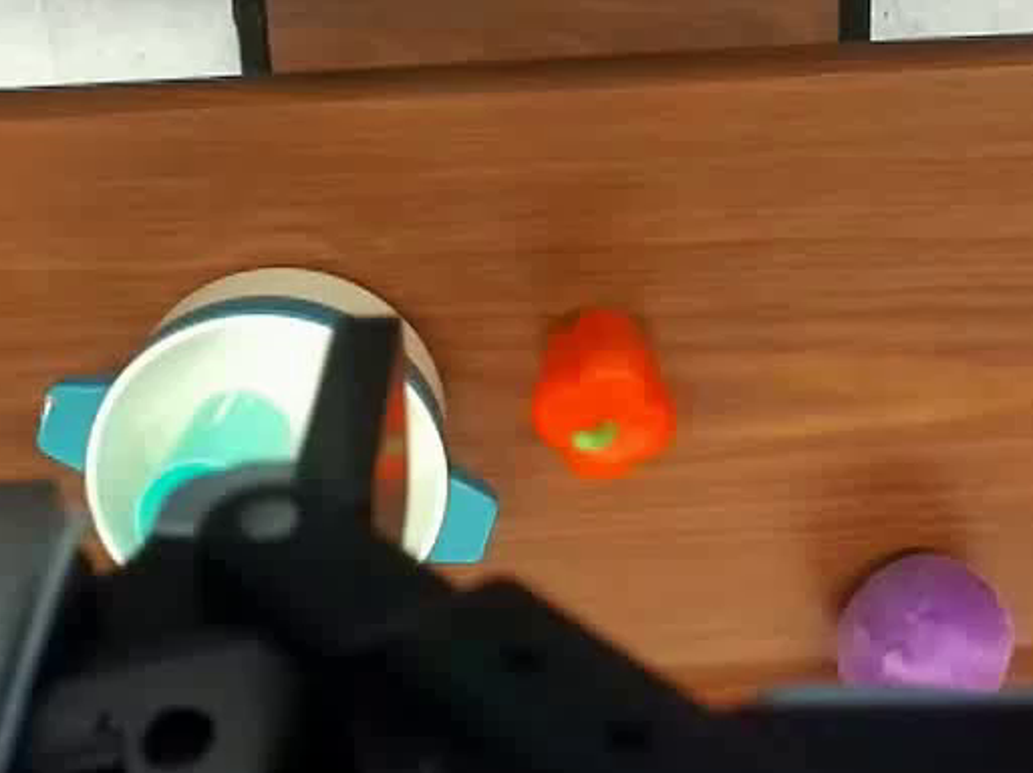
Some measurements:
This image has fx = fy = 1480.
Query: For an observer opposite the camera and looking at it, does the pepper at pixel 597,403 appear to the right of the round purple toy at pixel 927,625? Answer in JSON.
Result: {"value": "yes"}
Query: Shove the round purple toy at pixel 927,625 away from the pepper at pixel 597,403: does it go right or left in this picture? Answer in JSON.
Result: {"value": "right"}
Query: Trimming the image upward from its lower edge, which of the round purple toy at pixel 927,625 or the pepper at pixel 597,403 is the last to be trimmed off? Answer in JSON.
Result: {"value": "the pepper"}
